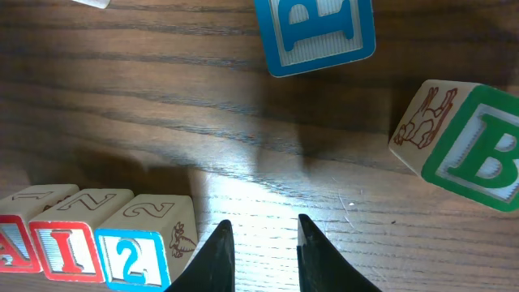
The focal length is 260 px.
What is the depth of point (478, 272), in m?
0.12
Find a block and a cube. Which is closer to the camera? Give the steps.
Block: pixel (452, 141), depth ≈ 7.4 cm
Cube: pixel (147, 240), depth ≈ 10.1 cm
Compare the depths: 7.4 < 10.1
Answer: block
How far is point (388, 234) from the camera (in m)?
0.12
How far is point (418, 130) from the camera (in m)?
0.09
